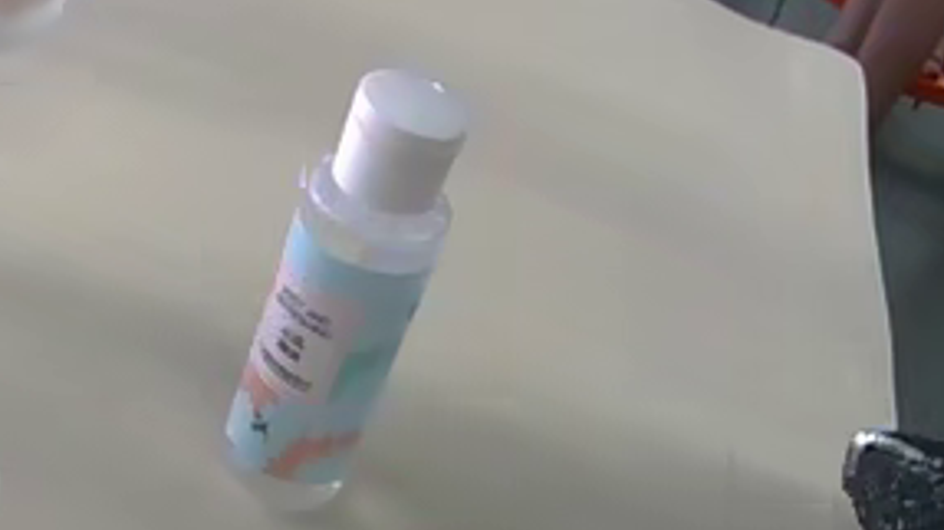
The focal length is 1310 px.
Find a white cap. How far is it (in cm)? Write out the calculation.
Pixel: (406, 133)
Edge pixels: (378, 209), (422, 78)
Apparent span = √((422 − 378)² + (209 − 78)²) = 138 px
Physical span ≈ 2.7 cm
Distance = focal length × physical span ÷ apparent span = 1310 × 2.7 ÷ 138 = 25.6 cm
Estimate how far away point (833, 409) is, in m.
0.388
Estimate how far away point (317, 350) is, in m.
0.278
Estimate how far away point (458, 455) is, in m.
0.333
